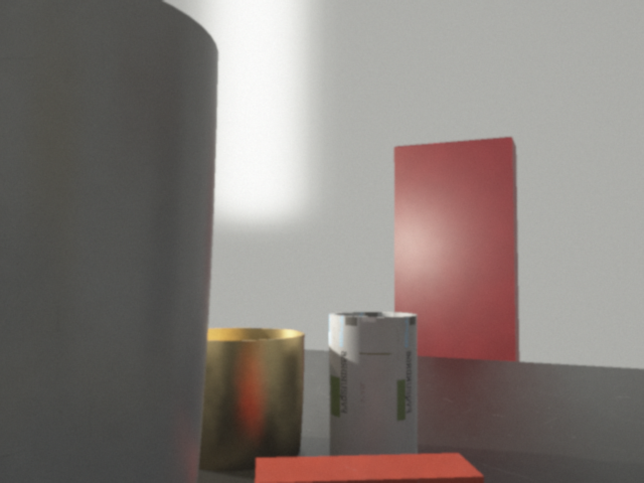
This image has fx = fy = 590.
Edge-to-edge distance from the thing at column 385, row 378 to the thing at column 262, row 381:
0.019 metres
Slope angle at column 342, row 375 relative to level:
90 deg
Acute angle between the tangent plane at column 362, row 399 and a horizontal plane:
90 deg
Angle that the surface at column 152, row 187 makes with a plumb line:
1 deg
